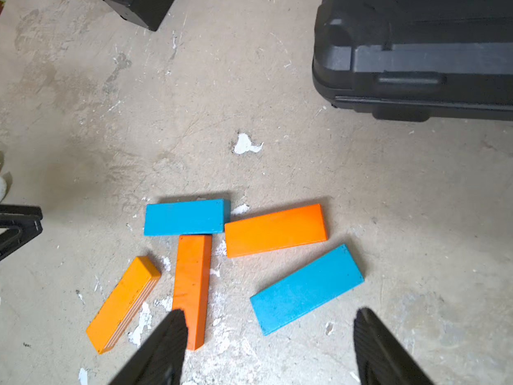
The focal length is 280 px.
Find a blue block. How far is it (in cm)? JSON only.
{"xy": [329, 275], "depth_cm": 21.8}
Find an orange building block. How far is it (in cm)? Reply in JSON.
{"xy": [192, 272], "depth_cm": 25.4}
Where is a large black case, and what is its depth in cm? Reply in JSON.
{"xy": [479, 19], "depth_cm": 16.5}
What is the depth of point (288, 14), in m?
0.304
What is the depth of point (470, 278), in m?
0.199
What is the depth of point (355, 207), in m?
0.237
